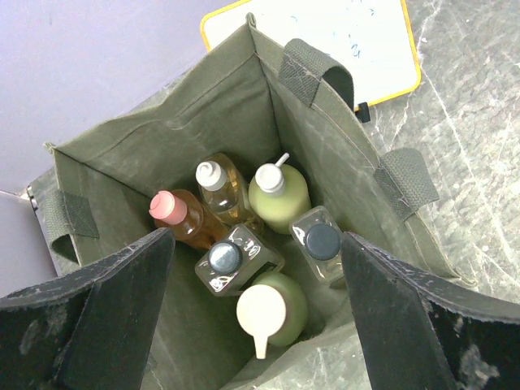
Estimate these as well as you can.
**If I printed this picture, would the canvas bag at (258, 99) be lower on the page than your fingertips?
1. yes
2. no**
2.

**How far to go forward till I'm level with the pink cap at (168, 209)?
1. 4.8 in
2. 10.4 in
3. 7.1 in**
1.

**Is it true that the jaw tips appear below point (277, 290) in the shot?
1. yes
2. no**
2.

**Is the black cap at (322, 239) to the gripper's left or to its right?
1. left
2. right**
2.

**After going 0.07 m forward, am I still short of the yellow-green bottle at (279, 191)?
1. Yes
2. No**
1.

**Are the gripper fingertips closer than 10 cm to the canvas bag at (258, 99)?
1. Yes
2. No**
2.

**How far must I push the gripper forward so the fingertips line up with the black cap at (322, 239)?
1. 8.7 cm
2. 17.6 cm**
1.

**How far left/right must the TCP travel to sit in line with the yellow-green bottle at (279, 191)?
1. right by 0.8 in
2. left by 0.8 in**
1.

